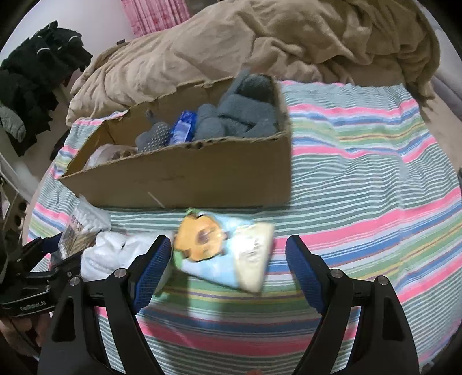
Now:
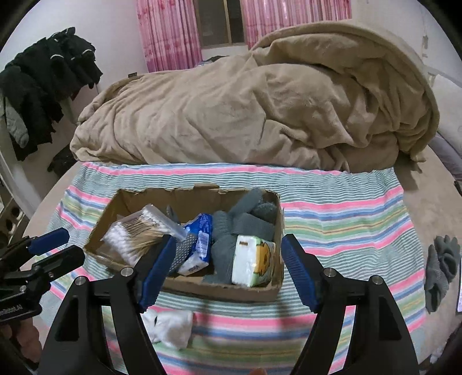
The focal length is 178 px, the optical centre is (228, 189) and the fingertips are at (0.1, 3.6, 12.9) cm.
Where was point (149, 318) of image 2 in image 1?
[116, 247]
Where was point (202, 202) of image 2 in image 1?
[187, 104]
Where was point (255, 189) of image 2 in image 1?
[242, 72]
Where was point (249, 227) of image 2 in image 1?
[238, 106]
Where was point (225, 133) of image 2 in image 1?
[214, 54]
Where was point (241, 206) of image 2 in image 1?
[229, 92]
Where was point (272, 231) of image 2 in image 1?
[270, 110]
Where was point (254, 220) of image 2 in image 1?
[245, 100]
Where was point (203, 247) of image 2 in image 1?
[182, 134]
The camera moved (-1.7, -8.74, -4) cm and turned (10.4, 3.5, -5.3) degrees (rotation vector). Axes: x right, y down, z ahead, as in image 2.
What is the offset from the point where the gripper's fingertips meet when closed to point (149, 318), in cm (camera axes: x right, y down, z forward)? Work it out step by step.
In image 1: (116, 247)
Lens distortion: significant, but it mostly cancels in the depth
Corrected for the turn = (116, 247) rotated by (-10.4, -3.5, 5.3) degrees = (83, 276)
Shift in x = 83 - 149 = -66 px
Pixels from centre = 83 - 228 = -145 px
Depth = (focal length * move right - pixels from centre * move ahead) / shift = (178 * (-1.7) - (-145) * (-4)) / (-66) = (-302.6 - 580) / (-66) = -882.6 / (-66) = 13.4 cm
Right of the camera ≈ -8.1 cm
Down from the camera ≈ 13.3 cm
Offset = (right, down, depth) - fingertips = (-8.1, 13.3, 13.4) - (0.1, 3.6, 12.9) = (-8.2, 9.7, 0.5) cm
Would the fingertips close on that exact spot? no
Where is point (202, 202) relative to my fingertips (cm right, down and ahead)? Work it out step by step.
In image 1: (187, 104)
Lens distortion: too large to triangulate
Depth by eye ≈ 24.3 cm
Right of the camera = (x - centre x) * depth / focal length = (202 - 228) * 24.3 / 178 = -3.5 cm
Down from the camera = (y - centre y) * depth / focal length = (202 - 189) * 24.3 / 178 = 1.8 cm
Offset = (right, down, depth) - fingertips = (-3.5, 1.8, 24.3) - (0.1, 3.6, 12.9) = (-3.6, -1.8, 11.4) cm
Would the fingertips close on that exact spot? no
